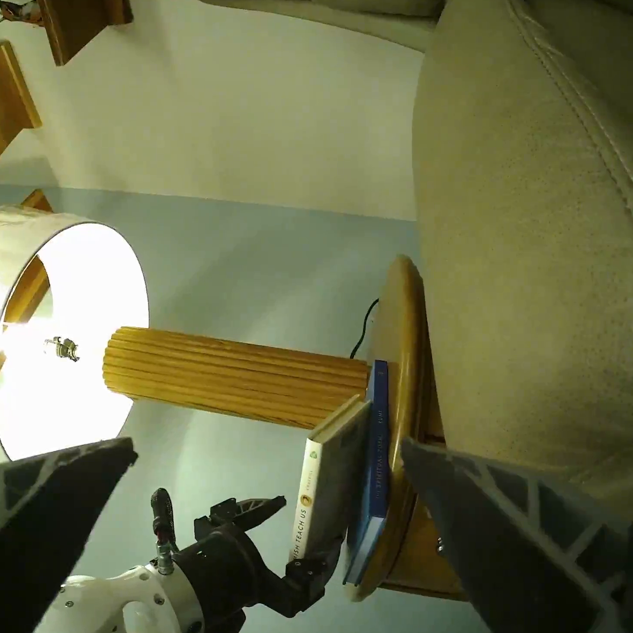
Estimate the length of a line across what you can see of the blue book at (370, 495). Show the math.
True span ≈ 22.8 cm
Edge pixels: (360, 579), (387, 367)
Span in the image = √((387 − 360)² + (579 − 367)²) = 214 px
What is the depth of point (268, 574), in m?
0.363
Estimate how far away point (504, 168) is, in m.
0.180
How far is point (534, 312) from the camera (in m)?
0.145
